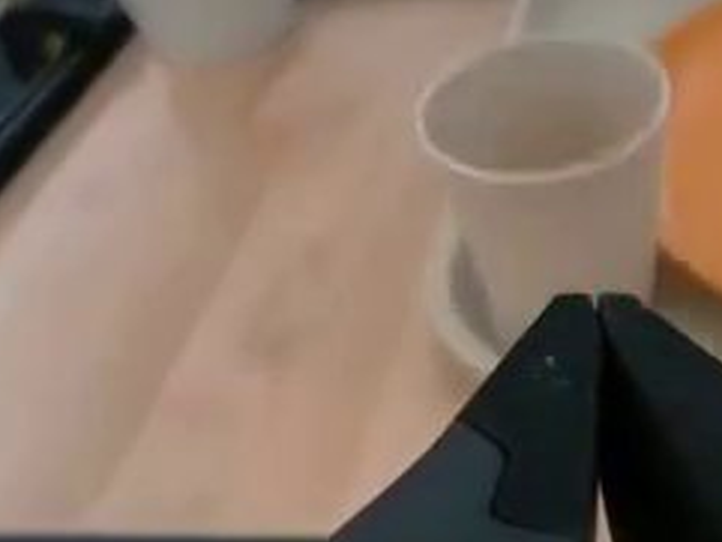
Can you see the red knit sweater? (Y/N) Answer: N
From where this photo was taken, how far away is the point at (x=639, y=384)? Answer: 0.081 m
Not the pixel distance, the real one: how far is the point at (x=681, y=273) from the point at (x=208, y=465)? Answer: 0.193 m
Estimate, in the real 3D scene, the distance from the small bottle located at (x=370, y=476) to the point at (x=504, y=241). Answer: not visible
